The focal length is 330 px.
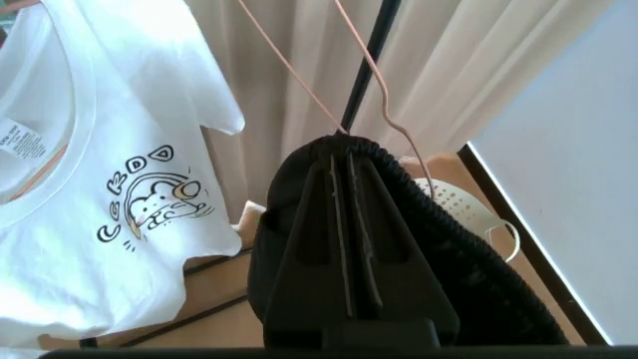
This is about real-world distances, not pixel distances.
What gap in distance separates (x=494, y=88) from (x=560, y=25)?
268 millimetres

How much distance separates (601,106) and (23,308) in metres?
1.468

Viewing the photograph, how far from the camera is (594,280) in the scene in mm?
1224

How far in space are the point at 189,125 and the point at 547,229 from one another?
1.450 metres

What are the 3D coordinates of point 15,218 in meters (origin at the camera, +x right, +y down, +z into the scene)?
(-0.282, 0.038, 0.308)

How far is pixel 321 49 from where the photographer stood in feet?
2.471

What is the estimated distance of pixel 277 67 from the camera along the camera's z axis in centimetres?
67.9

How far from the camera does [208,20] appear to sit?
0.563 m

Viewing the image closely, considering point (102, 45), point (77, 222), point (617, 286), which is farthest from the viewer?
point (617, 286)

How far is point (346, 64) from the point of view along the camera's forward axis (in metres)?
0.789

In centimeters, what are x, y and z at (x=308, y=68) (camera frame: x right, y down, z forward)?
(-1.5, -26.0, 77.5)

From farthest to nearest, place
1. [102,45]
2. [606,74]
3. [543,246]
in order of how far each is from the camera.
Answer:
[543,246], [606,74], [102,45]

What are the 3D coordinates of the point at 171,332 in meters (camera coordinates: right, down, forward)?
(-0.493, 0.534, 1.130)

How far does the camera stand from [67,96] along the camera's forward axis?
323 millimetres

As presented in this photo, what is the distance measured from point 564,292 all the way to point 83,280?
1656mm

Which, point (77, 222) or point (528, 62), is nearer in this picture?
point (77, 222)

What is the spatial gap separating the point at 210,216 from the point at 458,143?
129.3 centimetres

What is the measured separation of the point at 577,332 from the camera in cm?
133.2

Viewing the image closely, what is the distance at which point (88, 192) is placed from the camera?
39.5 centimetres

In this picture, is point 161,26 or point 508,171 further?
point 508,171

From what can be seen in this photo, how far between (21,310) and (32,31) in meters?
0.284

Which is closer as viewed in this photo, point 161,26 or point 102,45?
point 102,45

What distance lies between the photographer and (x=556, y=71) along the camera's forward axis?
1.139 m
